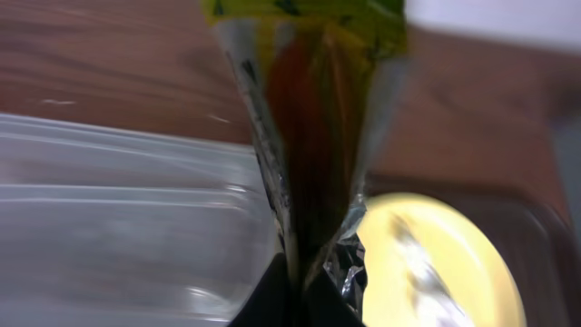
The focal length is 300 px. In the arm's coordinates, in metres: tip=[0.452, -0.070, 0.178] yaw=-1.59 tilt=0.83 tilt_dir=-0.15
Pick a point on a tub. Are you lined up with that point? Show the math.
Tub: pixel (119, 228)
Going straight down, the gripper lands at: (261, 273)
Gap right in the image ≈ -0.129 m
Gap up in the image ≈ 0.037 m
Image right, in the arm's axes = (cos(yaw), sin(yaw)) = (cos(-1.59), sin(-1.59)) = (-0.019, -1.000)
Image up, in the arm's axes = (-sin(yaw), cos(yaw)) = (1.000, -0.019)
Move = gap right × image right + gap up × image up = -0.129 × (-0.019, -1.000) + 0.037 × (1.000, -0.019) = (0.039, 0.128) m
New position = tip + move = (0.452, -0.070) + (0.039, 0.128) = (0.491, 0.058) m
Distance to move = √(0.039² + 0.128²) = 0.134 m
Lined up (within 0.02 m)? 0.134 ≥ 0.02, so no
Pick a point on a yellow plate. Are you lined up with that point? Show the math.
Yellow plate: pixel (436, 264)
Going straight down, the gripper lands at: (261, 273)
Gap right in the image ≈ 0.167 m
Gap up in the image ≈ 0.009 m
Image right, in the arm's axes = (cos(yaw), sin(yaw)) = (cos(-1.59), sin(-1.59)) = (-0.019, -1.000)
Image up, in the arm's axes = (-sin(yaw), cos(yaw)) = (1.000, -0.019)
Move = gap right × image right + gap up × image up = 0.167 × (-0.019, -1.000) + 0.009 × (1.000, -0.019) = (0.006, -0.167) m
New position = tip + move = (0.452, -0.070) + (0.006, -0.167) = (0.458, -0.237) m
Distance to move = √(0.006² + (-0.167)²) = 0.167 m
Lined up (within 0.02 m)? 0.167 ≥ 0.02, so no
